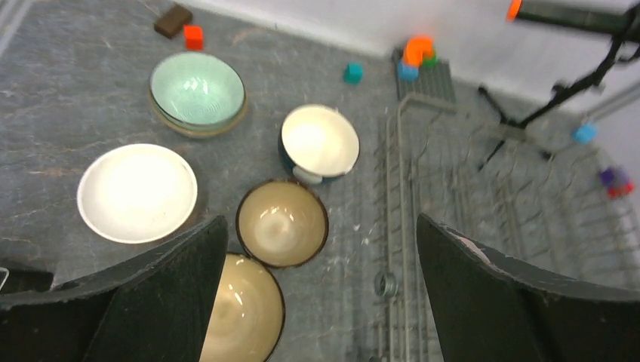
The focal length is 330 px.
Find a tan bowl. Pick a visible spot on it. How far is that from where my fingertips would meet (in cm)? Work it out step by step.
Where the fingertips would meet: pixel (320, 222), depth ≈ 14.9 cm
Tan bowl: pixel (281, 216), depth ≈ 43.0 cm
Forward = object depth - fingertip depth = 43.0 - 14.9 = 28.1 cm
Right of the fingertips ≈ -5.6 cm
Down from the fingertips ≈ 2.7 cm
Distance = √(forward² + right² + down²) = √(28.1² + (-5.6)² + 2.7²) = 28.8 cm
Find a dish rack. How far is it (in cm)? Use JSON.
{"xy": [530, 205], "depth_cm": 60.8}
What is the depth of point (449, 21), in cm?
59.9
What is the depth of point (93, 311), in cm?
6.2
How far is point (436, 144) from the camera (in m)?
0.597
